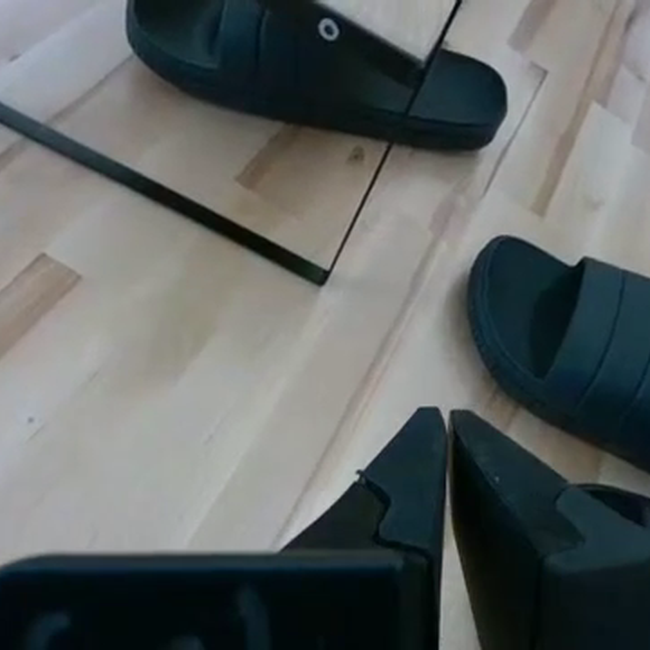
Tell me whether the dark slide @ (587, 331) is left or right of the end effector. right
5 inches forward along the gripper axis — would that still leave it short of the dark slide @ (587, 331)? Return a boolean. true
